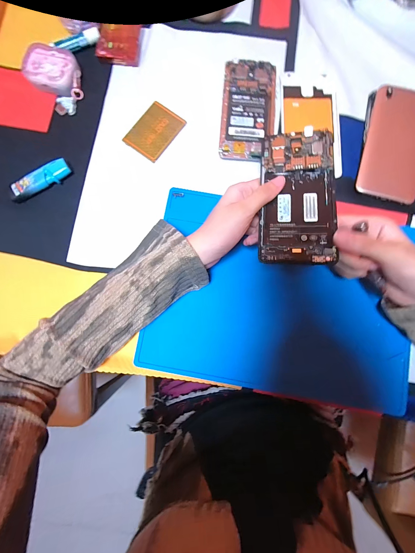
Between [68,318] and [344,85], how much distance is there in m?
0.458

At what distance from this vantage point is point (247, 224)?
238 mm

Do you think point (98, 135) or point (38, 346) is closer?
point (38, 346)

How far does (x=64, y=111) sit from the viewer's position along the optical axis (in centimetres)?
32.9

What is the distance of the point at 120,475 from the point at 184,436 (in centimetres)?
52.9

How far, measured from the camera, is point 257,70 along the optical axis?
319 mm

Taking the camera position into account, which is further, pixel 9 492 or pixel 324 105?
pixel 324 105

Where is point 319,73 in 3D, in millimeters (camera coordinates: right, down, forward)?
(155, -281, 330)

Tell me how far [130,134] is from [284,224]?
0.789ft

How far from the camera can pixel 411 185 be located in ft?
0.992

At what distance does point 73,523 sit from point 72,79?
35.38 inches

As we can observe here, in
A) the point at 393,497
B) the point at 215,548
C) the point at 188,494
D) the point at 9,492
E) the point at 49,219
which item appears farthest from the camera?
the point at 393,497

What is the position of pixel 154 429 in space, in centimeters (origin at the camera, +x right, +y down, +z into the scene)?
(-8.9, 25.7, 40.0)

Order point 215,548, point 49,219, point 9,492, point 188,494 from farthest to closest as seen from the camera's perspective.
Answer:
point 49,219
point 188,494
point 215,548
point 9,492

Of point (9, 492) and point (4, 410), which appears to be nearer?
point (9, 492)

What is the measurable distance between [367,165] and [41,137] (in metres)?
0.440

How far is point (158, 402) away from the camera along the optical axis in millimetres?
442

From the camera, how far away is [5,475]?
0.545ft

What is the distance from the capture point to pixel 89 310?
0.786ft

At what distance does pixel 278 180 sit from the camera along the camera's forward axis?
24.3 cm

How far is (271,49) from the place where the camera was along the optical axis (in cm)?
34.0

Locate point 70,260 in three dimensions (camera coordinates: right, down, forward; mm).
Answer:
(-176, -21, 306)

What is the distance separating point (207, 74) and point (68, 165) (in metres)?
0.236
